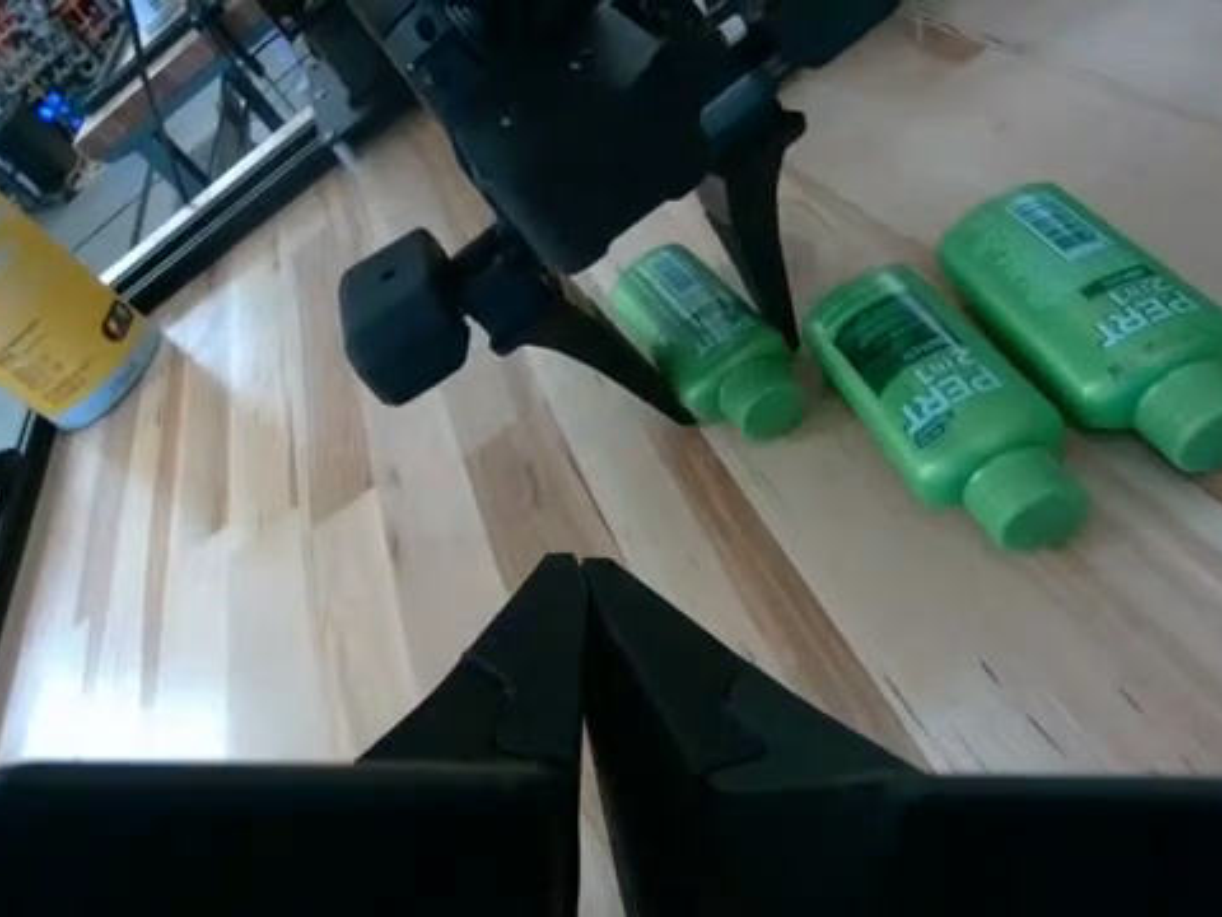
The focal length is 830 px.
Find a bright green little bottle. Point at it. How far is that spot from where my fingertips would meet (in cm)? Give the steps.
Where the fingertips would meet: pixel (579, 611), depth: about 11.0 cm
Bright green little bottle: pixel (719, 355), depth: about 26.5 cm
Forward = object depth - fingertip depth = 26.5 - 11.0 = 15.5 cm
Right of the fingertips: about 6.0 cm
Down from the fingertips: about -5.5 cm
Total distance = sqrt(forward^2 + right^2 + down^2) = sqrt(15.5^2 + 6.0^2 + (-5.5)^2) = 17.5 cm
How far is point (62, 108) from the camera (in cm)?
509.6
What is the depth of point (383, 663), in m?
0.306
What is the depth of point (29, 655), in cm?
46.1
